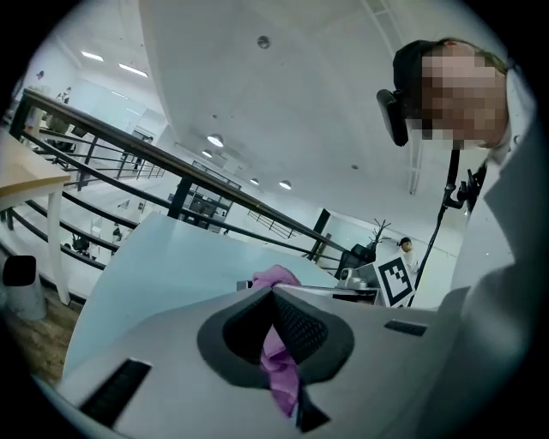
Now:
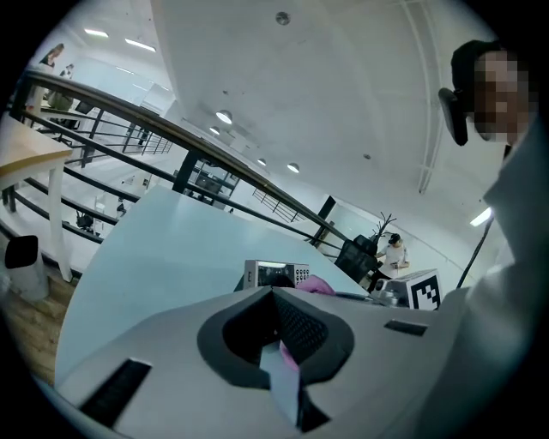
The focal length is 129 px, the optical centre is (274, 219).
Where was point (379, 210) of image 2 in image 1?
[373, 217]
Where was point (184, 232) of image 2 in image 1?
[181, 257]
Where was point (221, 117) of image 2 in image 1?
[213, 141]
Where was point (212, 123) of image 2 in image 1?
[204, 146]
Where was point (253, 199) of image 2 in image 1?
[248, 219]
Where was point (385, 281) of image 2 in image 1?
moved
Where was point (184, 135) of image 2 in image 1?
[175, 162]
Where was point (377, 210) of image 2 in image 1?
[371, 217]
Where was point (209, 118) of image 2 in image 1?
[201, 142]
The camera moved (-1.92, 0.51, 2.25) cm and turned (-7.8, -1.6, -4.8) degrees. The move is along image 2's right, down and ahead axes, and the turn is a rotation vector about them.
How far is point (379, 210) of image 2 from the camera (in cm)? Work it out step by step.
In image 1: (373, 217)
Lens distortion: too large to triangulate
Estimated depth ≈ 346.7 cm
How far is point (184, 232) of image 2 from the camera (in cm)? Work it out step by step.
In image 1: (181, 257)
Lens distortion: too large to triangulate
Estimated depth ≈ 30.8 cm
